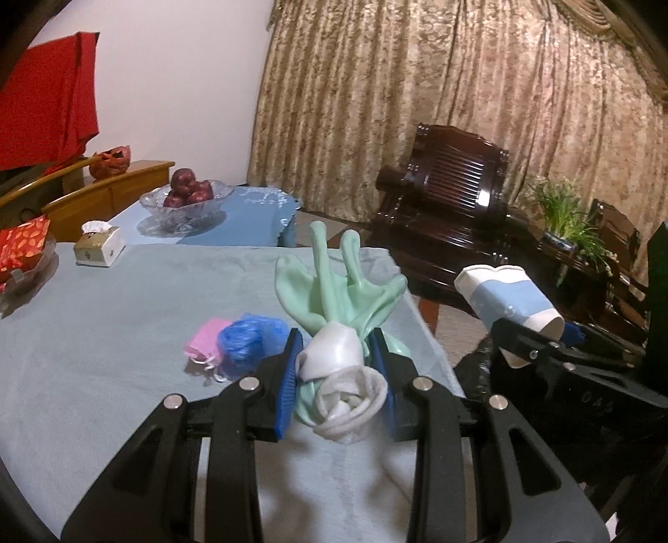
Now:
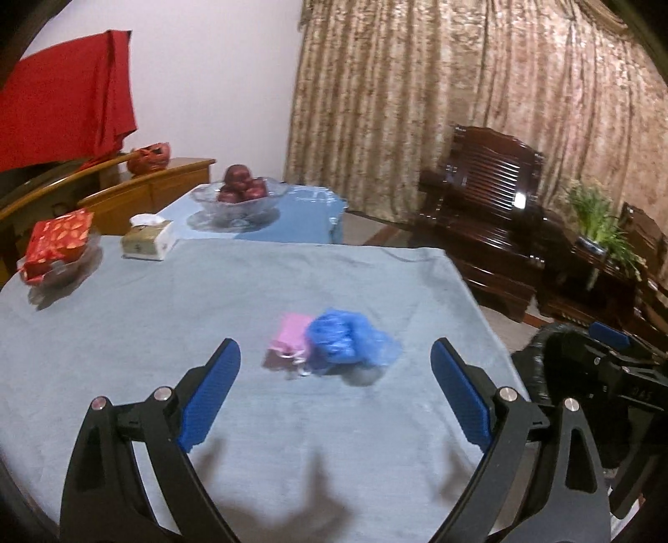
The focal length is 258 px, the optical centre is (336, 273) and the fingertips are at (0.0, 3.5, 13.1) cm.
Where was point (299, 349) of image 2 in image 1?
[210, 355]
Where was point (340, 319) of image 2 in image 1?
[252, 325]
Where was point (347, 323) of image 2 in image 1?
[258, 329]
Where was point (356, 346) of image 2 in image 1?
[263, 353]
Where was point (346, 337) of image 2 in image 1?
[255, 343]
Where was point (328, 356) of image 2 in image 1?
[236, 363]
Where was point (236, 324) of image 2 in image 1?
[170, 330]
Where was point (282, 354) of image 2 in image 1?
[195, 360]
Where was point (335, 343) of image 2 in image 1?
[242, 350]
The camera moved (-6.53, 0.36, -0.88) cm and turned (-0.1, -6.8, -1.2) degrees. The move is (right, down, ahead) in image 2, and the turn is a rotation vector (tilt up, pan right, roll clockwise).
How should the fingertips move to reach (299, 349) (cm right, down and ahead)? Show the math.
Same point in image 1: (210, 355)
Lens distortion: too large to triangulate
Depth by eye ≈ 26.3 cm
Right of the camera ≈ -3.9 cm
Down from the camera ≈ 8.0 cm
From the fingertips = (right, down, depth) − fingertips = (-3.9, 8.0, 26.3) − (0.0, 3.5, 13.1) = (-3.9, 4.5, 13.2) cm
Would closing now pinch that exact spot? no
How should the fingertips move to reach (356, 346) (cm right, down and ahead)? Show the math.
Same point in image 1: (263, 353)
Lens distortion: too large to triangulate
Depth by eye ≈ 26.0 cm
Right of the camera ≈ 2.1 cm
Down from the camera ≈ 7.6 cm
From the fingertips = (right, down, depth) − fingertips = (2.1, 7.6, 26.0) − (0.0, 3.5, 13.1) = (2.1, 4.1, 12.9) cm
Would closing now pinch that exact spot? no
